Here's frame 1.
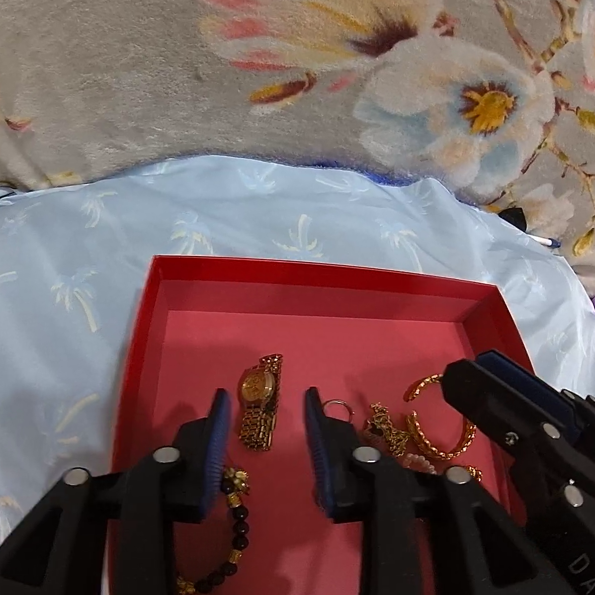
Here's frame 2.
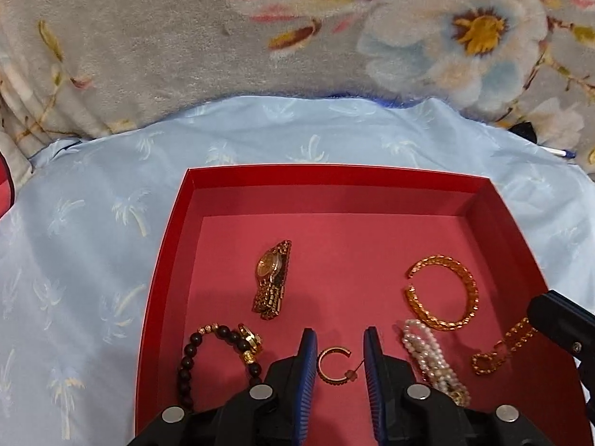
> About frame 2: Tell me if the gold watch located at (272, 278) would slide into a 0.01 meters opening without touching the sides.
no
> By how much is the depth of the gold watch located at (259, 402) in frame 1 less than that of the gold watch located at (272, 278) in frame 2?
0.025 meters
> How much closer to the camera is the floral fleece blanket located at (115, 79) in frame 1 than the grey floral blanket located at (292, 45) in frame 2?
0.060 meters
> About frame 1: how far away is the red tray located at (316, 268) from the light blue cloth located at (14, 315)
roughly 0.208 meters
